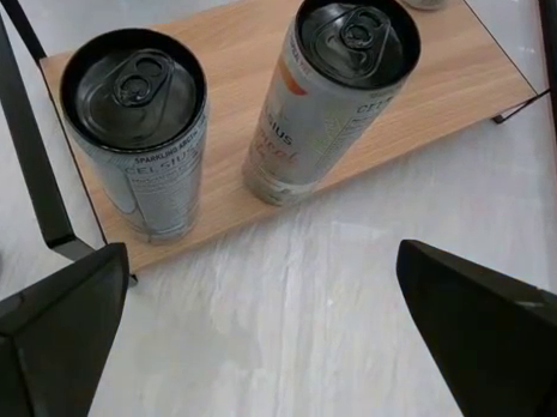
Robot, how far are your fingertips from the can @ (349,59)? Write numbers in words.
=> ten centimetres
